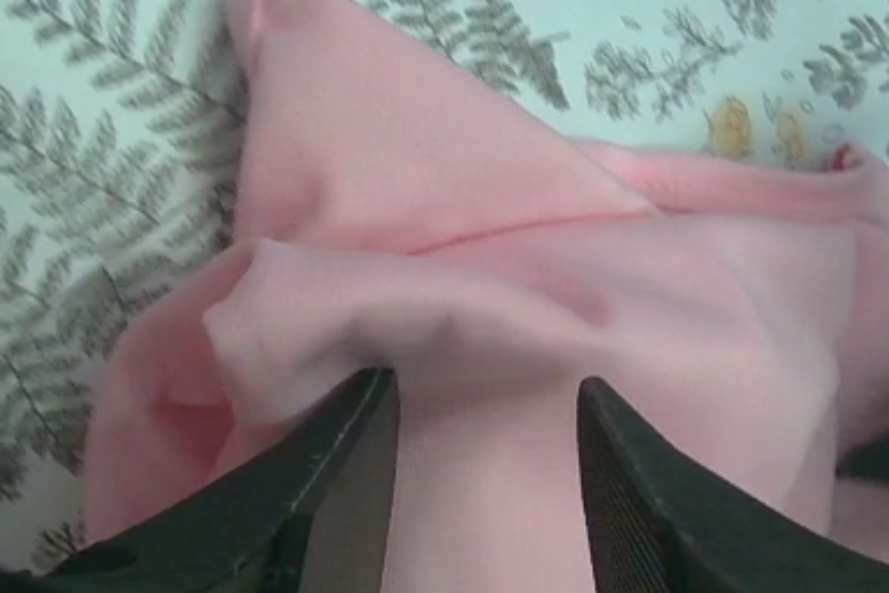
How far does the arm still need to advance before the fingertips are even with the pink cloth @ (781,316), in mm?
approximately 48 mm
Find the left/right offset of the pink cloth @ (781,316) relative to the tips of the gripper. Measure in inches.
2.7 in right
